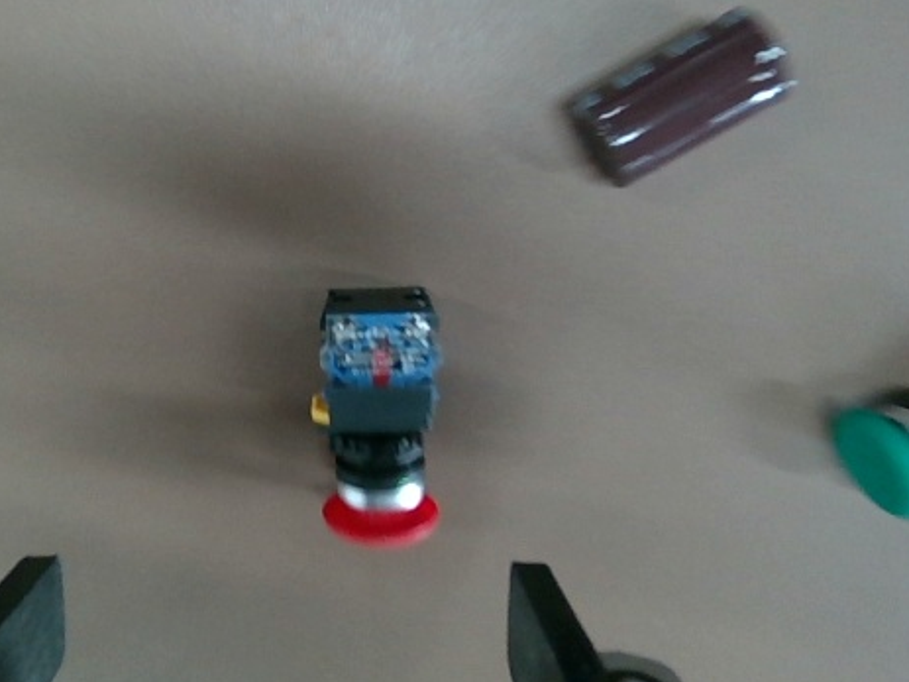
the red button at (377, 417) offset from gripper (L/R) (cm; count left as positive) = -2.2
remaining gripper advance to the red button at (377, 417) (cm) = 7.0
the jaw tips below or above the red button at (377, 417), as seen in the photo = below
